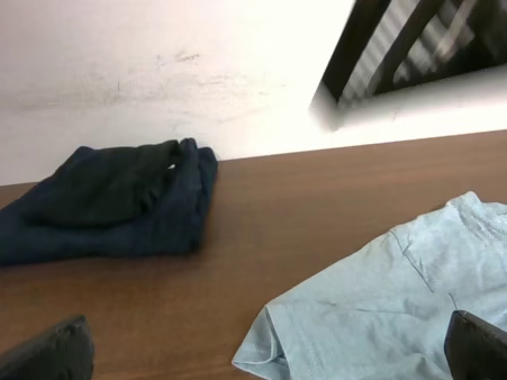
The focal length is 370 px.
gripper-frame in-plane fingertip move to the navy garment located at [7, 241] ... 28.9 cm left, 13.9 cm down
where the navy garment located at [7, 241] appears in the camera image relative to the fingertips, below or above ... above
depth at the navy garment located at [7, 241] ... 39.5 cm
